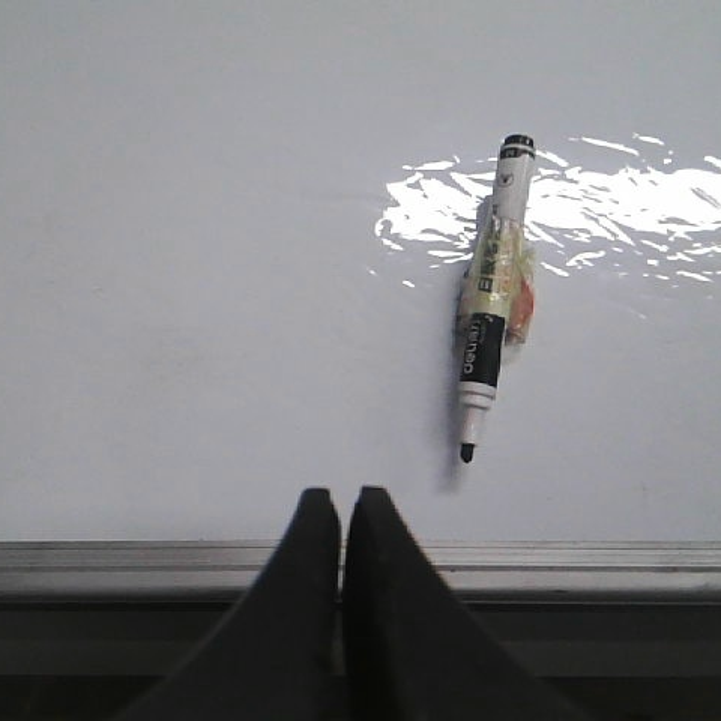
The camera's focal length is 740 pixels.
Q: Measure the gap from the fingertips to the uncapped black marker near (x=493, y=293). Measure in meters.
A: 0.188 m
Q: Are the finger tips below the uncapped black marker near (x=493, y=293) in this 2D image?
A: yes
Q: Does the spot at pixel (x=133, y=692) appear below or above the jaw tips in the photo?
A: below
